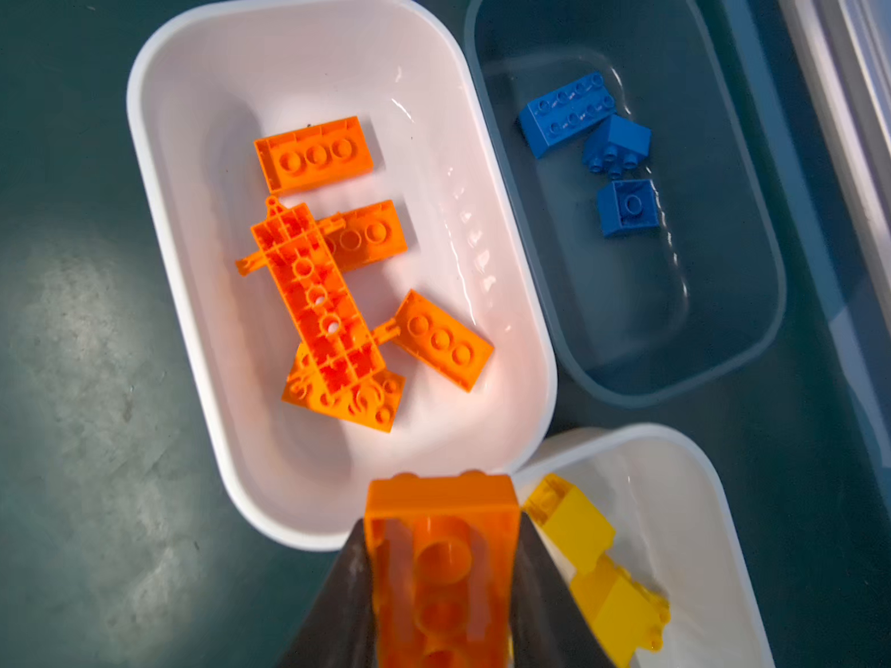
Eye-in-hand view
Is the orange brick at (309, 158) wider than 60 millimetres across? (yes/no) no
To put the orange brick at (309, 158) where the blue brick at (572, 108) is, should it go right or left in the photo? right
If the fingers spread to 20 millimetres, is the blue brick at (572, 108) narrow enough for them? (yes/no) no
